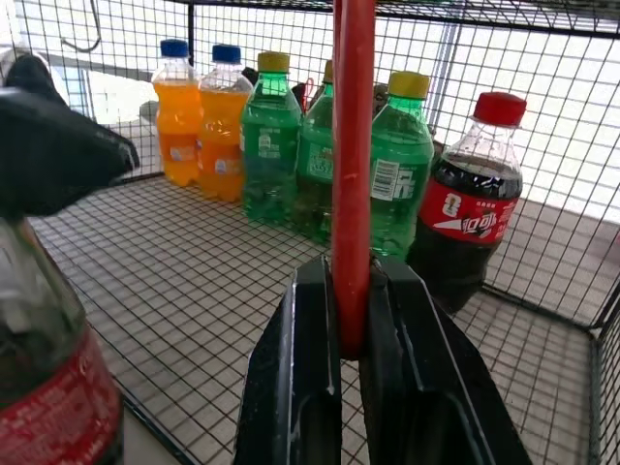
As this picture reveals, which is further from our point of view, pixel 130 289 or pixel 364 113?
pixel 130 289

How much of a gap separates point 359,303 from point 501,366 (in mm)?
243

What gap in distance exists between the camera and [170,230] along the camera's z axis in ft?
1.248

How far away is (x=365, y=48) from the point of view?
7.1 centimetres

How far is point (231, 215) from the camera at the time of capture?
422 mm

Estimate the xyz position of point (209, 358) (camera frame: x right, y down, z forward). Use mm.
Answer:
(-61, 82, 243)

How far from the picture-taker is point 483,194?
0.258 meters

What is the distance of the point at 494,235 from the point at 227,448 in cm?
22.0

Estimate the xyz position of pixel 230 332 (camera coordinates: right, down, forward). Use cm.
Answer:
(-5.2, 7.1, 26.5)

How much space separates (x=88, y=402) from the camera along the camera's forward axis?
11.6 centimetres

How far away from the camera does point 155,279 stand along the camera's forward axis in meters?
0.307

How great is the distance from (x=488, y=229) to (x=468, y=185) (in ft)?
0.115

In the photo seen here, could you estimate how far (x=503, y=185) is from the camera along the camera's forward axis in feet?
0.846

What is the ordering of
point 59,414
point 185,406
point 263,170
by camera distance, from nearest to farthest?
point 59,414
point 185,406
point 263,170

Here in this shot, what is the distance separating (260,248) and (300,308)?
11.83 inches

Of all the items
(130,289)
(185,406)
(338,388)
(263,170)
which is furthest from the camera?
(263,170)

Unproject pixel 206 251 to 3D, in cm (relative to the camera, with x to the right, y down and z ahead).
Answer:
(-9.0, 1.9, 35.2)

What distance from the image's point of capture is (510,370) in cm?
26.3

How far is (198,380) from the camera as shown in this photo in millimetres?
227

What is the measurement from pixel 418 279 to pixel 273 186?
12.55 inches

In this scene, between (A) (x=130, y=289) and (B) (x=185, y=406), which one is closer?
(B) (x=185, y=406)

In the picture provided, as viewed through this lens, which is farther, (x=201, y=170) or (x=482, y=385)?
(x=201, y=170)

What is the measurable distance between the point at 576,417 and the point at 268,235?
0.280 m
